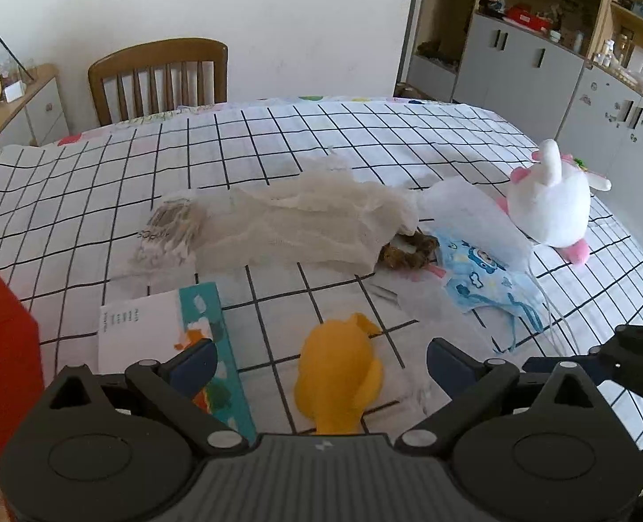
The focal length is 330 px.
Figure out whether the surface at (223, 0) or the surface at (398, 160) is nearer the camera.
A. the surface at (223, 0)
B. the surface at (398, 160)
B
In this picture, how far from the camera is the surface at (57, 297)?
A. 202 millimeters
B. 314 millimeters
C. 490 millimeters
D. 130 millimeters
A
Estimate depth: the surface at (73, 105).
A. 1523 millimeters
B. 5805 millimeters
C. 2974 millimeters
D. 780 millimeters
D
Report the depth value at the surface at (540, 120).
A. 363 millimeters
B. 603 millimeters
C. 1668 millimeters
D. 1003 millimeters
C
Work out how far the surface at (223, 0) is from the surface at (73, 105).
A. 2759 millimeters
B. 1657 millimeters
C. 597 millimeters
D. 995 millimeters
C
